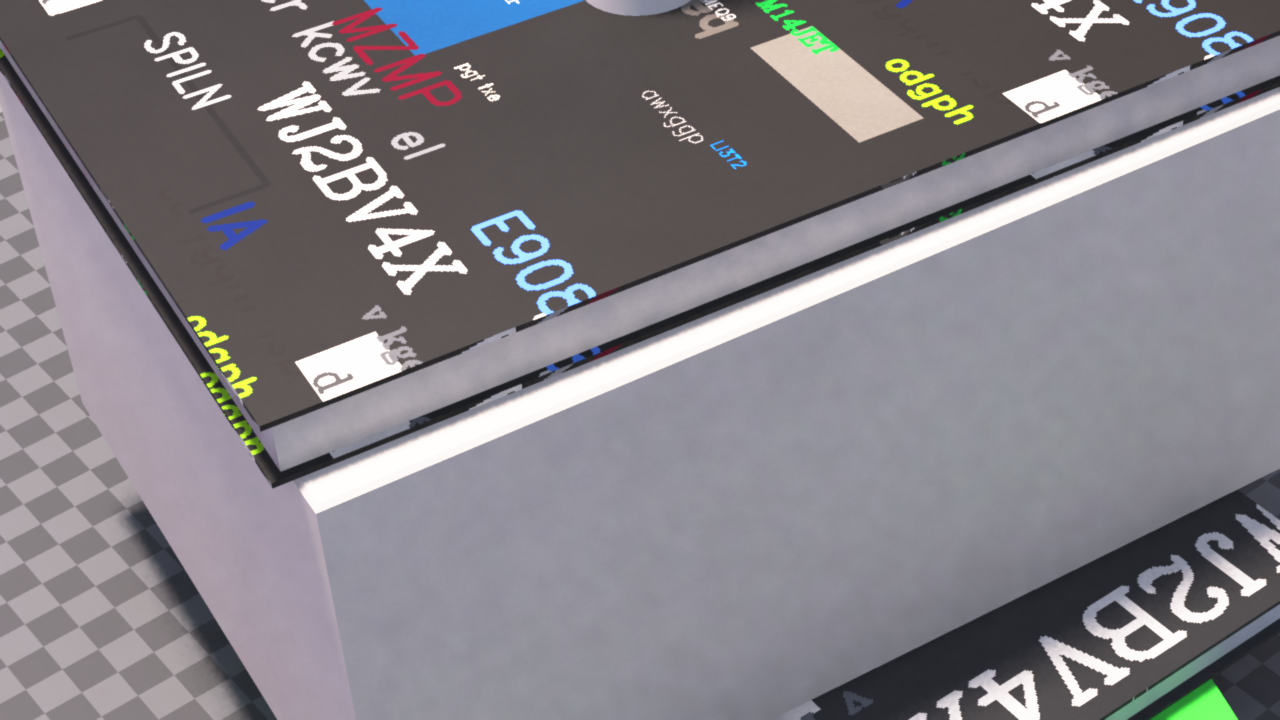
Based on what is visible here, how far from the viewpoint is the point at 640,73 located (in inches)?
14.55

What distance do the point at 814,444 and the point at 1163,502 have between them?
0.094 meters

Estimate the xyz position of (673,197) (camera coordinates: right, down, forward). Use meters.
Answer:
(0.005, -0.024, 0.344)

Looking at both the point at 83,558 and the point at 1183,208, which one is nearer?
the point at 1183,208

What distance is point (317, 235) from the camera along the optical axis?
341mm

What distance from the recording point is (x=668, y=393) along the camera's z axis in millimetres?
337

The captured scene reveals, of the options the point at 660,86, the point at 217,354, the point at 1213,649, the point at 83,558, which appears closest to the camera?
the point at 217,354

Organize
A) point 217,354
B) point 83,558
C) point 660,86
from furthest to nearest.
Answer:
point 83,558, point 660,86, point 217,354

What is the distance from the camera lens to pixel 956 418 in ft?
1.235

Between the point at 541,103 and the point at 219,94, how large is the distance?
0.053 metres

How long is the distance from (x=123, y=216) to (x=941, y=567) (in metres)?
0.152

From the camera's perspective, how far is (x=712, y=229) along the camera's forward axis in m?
0.337

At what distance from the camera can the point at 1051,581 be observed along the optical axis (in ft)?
1.377

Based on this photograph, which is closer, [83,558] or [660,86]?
[660,86]

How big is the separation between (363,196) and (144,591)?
0.158 m

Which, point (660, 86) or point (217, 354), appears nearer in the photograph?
point (217, 354)

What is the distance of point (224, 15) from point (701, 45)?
82 millimetres

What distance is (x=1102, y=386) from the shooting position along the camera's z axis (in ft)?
1.289

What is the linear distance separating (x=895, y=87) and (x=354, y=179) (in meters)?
0.087

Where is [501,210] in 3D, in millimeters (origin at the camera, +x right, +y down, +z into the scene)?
(-21, -22, 343)

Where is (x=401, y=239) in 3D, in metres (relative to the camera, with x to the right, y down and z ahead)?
(-0.035, -0.018, 0.339)

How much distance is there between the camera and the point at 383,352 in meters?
0.319

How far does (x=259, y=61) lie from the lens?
1.239 ft
